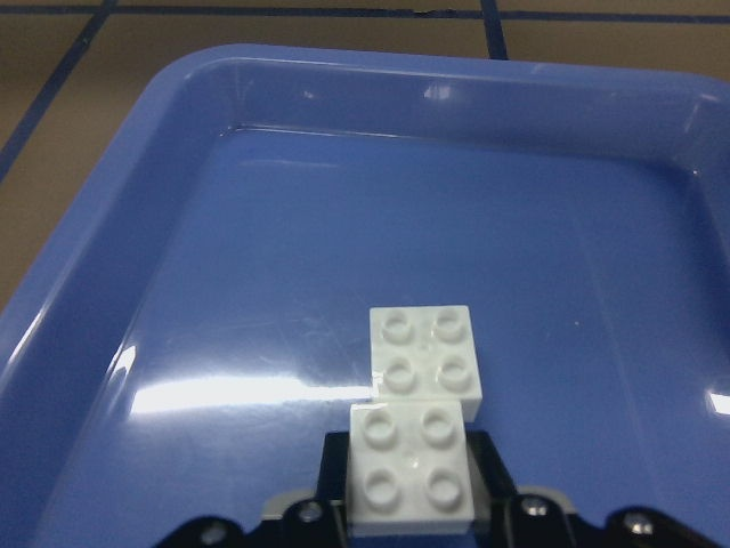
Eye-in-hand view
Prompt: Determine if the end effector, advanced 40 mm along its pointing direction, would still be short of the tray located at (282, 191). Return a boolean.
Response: True

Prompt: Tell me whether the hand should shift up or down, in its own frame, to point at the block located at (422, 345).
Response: Up

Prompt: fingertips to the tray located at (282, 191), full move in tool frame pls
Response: Left: 49 mm, up: 85 mm, forward: 81 mm

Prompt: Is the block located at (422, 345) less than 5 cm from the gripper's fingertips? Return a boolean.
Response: True

